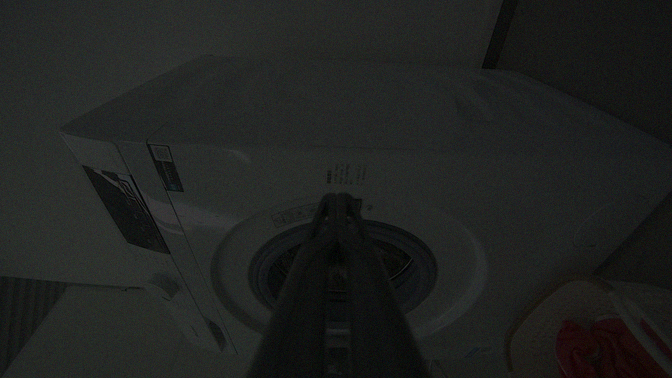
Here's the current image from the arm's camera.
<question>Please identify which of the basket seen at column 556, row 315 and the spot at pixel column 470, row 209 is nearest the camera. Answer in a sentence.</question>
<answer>The closer one is the spot at pixel column 470, row 209.</answer>
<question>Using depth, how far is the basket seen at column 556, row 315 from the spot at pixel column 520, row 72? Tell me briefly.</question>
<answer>About 61.3 cm.</answer>
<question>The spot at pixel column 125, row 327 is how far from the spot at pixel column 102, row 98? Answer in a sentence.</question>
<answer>The distance is about 111.8 cm.</answer>
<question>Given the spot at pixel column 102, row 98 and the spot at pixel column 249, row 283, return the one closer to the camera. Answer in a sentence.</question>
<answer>The spot at pixel column 249, row 283 is nearer.</answer>
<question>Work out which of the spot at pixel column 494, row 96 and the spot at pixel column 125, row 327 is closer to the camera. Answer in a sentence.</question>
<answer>It looks like the spot at pixel column 494, row 96 is nearer.</answer>
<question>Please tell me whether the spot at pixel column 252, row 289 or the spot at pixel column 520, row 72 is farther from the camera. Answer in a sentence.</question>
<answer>I'd go with the spot at pixel column 520, row 72.</answer>
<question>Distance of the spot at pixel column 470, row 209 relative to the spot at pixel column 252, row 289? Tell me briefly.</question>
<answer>roughly 40.8 cm</answer>
